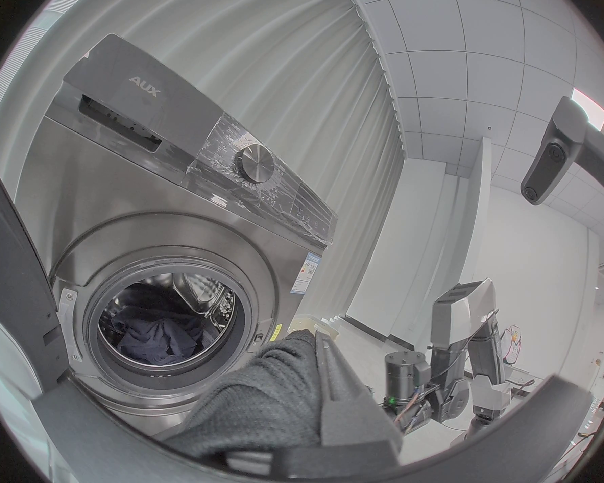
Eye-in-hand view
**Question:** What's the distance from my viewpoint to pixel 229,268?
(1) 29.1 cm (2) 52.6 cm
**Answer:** 1

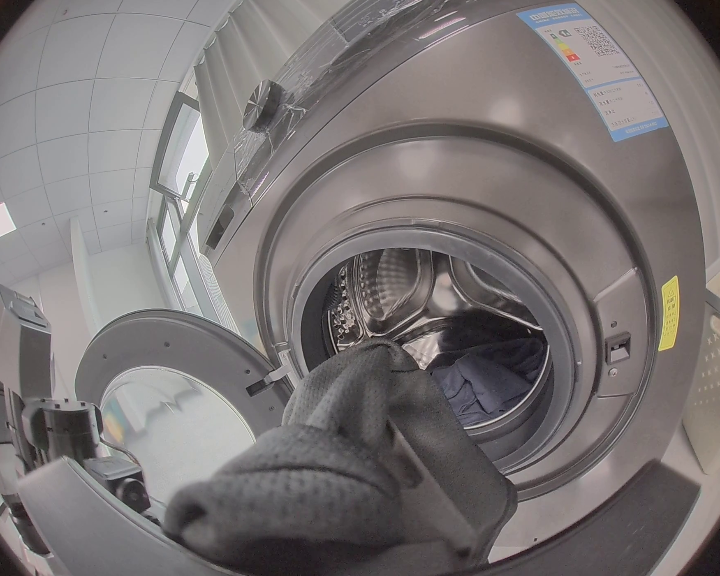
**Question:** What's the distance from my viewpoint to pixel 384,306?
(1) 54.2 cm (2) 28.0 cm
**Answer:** 1

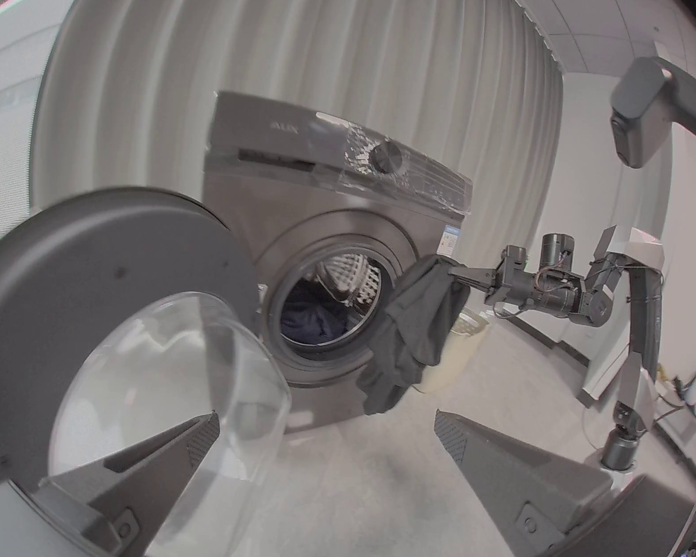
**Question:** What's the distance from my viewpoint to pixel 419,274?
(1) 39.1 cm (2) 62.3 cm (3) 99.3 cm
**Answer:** 1

